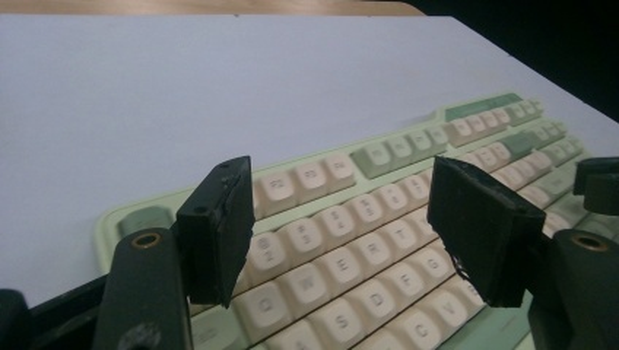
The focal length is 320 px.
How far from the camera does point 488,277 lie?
0.074m

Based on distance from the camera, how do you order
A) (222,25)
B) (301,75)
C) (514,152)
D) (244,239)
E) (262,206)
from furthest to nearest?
(222,25) > (301,75) > (514,152) > (262,206) > (244,239)

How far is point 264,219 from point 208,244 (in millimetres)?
76

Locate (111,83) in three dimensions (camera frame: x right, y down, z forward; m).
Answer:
(-0.140, -0.065, 0.222)

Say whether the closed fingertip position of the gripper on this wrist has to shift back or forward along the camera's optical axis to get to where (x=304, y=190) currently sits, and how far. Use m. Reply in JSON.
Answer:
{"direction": "forward", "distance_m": 0.041}

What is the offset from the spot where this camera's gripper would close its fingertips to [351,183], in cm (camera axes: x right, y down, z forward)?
(1.3, 0.2, 6.0)

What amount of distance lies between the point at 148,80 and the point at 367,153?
0.562 feet

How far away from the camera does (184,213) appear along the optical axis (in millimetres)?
69

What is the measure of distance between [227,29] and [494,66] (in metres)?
0.356

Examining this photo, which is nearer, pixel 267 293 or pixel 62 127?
pixel 267 293

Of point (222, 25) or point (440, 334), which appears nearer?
point (440, 334)

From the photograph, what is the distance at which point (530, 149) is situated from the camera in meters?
0.242

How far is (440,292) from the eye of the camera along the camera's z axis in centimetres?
14.2

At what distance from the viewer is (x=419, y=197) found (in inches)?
6.81

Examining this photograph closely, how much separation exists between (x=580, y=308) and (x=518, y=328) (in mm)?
115

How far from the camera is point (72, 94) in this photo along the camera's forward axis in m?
0.206

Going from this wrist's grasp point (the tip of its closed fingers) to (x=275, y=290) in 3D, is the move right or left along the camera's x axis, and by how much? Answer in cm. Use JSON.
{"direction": "left", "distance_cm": 2.3}

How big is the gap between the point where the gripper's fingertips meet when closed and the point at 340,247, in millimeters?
47

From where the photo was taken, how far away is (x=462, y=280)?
149 millimetres

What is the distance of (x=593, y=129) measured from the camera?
0.378 meters

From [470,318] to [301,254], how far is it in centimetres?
8.3

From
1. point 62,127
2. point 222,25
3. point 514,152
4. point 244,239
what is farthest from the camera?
point 222,25

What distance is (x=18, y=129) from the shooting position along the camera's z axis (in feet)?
0.584

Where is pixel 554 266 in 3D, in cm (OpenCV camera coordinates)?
(4.8, 1.8, 6.1)

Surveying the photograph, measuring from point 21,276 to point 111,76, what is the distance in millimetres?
150

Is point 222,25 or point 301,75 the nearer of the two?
point 301,75

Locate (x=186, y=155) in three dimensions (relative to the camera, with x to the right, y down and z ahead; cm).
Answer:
(-7.7, -1.2, 19.7)
